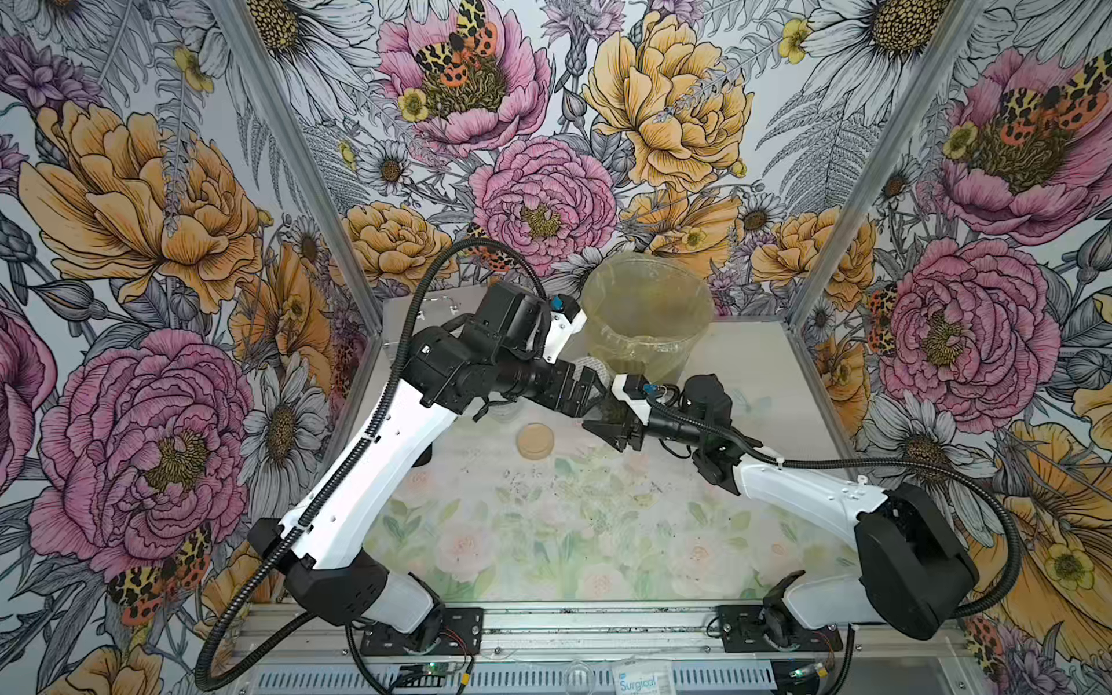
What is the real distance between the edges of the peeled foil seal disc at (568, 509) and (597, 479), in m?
0.086
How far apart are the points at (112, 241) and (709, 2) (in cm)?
94.1
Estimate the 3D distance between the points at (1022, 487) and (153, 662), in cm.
126.4
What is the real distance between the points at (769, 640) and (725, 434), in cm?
36.5
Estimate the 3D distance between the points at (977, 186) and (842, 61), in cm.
32.1
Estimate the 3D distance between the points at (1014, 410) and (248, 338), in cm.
125.1
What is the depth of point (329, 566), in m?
0.398
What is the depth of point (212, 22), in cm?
69.9
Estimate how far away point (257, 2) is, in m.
0.726
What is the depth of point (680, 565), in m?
0.826
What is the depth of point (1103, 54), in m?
0.554
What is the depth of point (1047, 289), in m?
0.621
